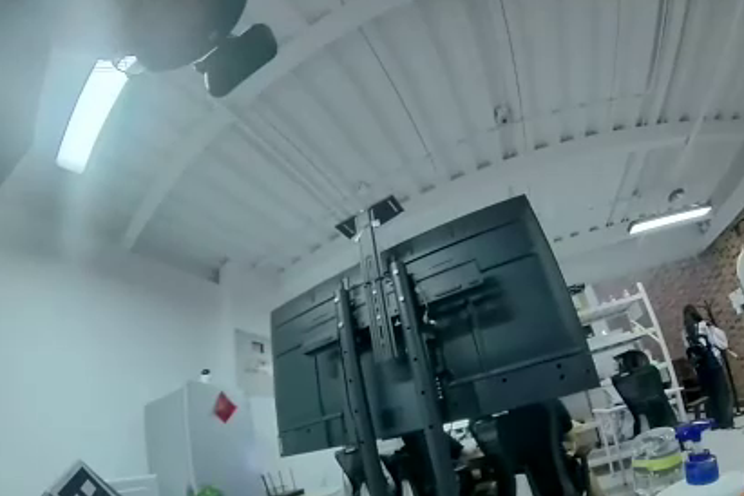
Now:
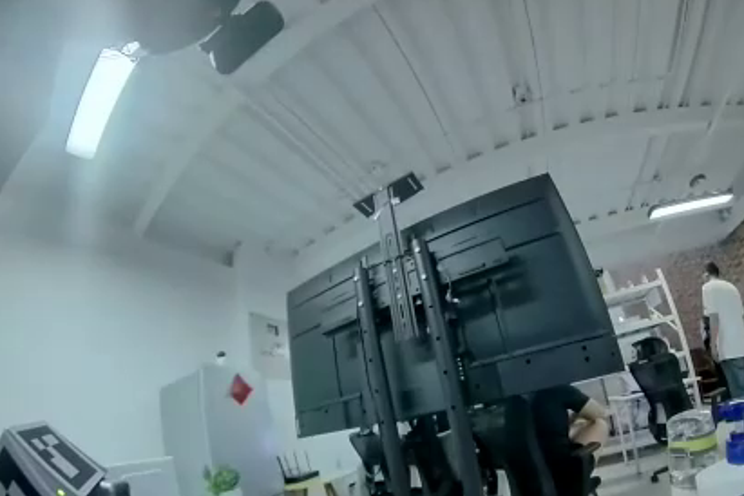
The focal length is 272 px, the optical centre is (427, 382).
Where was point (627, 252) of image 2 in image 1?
[608, 267]
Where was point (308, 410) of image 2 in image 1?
[291, 429]
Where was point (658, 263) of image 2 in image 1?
[639, 277]
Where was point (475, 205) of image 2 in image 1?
[453, 227]
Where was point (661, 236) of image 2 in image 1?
[642, 250]
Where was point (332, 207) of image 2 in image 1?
[317, 225]
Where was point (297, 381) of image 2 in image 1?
[280, 400]
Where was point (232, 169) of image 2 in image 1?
[220, 187]
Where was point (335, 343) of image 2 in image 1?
[317, 362]
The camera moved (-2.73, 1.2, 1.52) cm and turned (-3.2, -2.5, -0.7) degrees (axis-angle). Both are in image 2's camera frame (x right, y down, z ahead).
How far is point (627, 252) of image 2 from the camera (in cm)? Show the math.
Match in image 1: (608, 267)
Lens distortion: too large to triangulate
Estimated depth ≈ 323.4 cm
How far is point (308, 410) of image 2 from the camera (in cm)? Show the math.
Match in image 1: (291, 429)
Lens distortion: too large to triangulate
Estimated depth ≈ 107.0 cm
